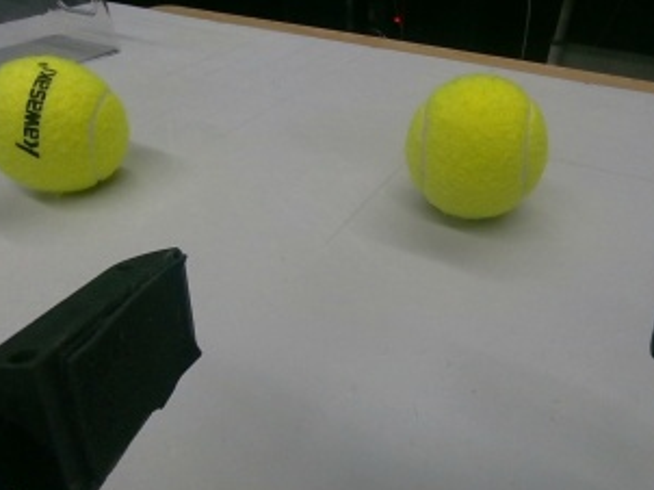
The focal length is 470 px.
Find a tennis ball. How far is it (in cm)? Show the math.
Pixel: (477, 146)
Opposite edges: (427, 196), (528, 95)
Size in the image = sqrt((528 - 427)**2 + (196 - 95)**2) = 143 px
Physical size ~ 6.1 cm
Distance = focal length * physical size / size in the image = 470 * 6.1 / 143 = 20.0 cm
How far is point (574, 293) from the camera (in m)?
0.196
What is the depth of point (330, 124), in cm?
31.8
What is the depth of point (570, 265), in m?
0.210
